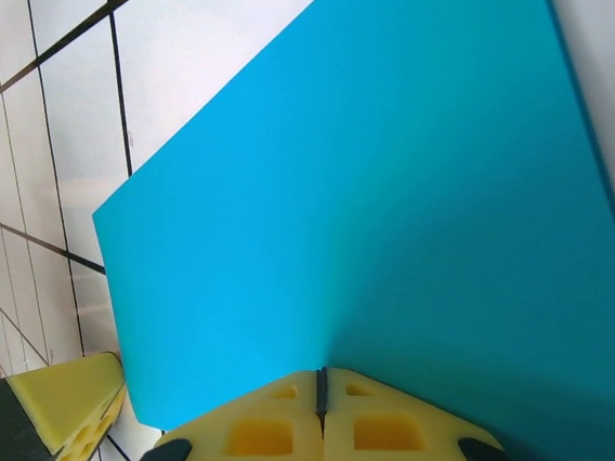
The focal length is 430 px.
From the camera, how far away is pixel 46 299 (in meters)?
0.29

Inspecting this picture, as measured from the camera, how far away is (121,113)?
0.15 metres

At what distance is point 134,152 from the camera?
0.15 meters

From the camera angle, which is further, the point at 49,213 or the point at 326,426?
the point at 49,213

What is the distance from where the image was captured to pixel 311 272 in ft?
0.30

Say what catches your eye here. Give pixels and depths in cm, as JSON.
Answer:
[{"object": "paper", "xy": [380, 210], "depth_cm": 7.6}]

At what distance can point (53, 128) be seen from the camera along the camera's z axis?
0.21 metres

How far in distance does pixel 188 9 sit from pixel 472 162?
3.47 inches

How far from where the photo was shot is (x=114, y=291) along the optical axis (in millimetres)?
187

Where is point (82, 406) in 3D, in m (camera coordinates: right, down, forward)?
(-0.091, 0.071, 0.172)

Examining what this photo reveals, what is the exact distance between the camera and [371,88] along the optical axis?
0.240ft

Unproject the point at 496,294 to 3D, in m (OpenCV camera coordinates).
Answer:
(0.028, 0.010, 0.063)

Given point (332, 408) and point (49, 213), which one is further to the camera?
point (49, 213)

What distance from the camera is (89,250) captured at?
0.20m

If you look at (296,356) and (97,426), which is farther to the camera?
(97,426)

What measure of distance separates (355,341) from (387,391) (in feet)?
0.04

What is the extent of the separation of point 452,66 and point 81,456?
211mm

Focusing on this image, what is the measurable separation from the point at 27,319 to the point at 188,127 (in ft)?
1.07
